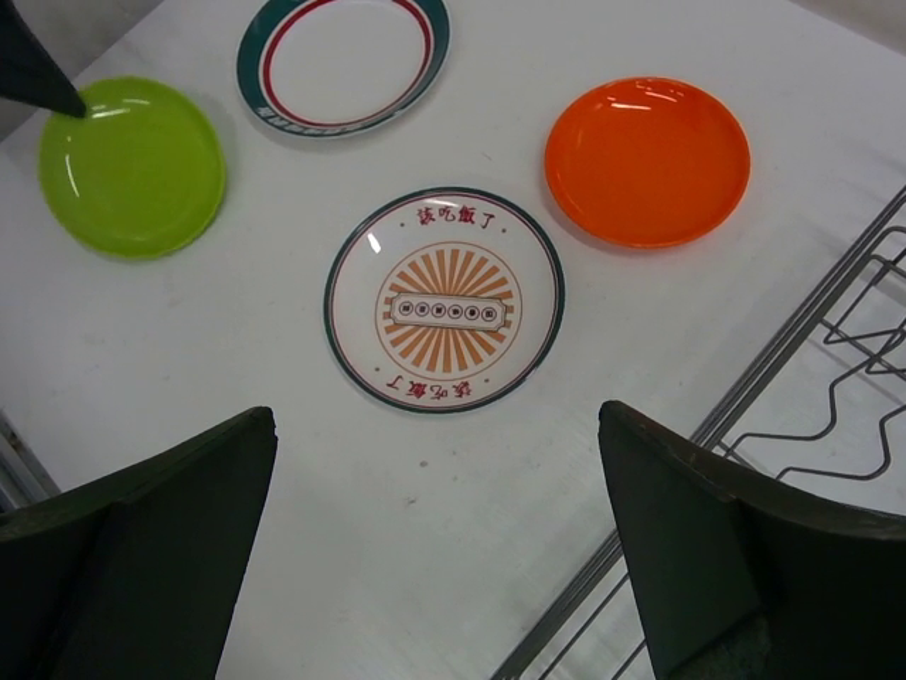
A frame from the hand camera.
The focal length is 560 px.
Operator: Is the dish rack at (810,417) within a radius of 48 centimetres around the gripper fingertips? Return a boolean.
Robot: True
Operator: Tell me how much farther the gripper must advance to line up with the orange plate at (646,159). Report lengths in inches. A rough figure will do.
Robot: 12 inches.
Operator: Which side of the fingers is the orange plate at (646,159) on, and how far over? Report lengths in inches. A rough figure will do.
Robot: Right by 6 inches.
